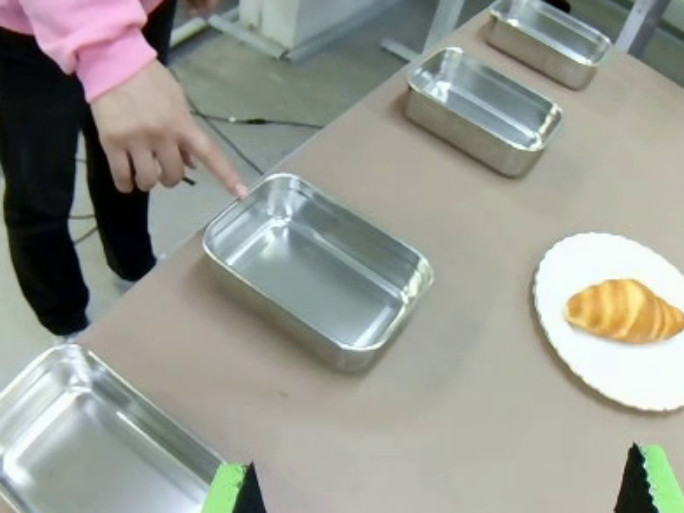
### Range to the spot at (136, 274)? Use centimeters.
Looks like 154.0 centimeters.

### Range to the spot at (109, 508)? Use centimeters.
Looks like 43.4 centimeters.

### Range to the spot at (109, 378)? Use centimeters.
Looks like 45.1 centimeters.

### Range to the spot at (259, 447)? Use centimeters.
Looks like 48.8 centimeters.

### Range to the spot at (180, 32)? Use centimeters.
Looks like 231.3 centimeters.

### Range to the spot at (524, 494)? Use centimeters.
Looks like 49.6 centimeters.

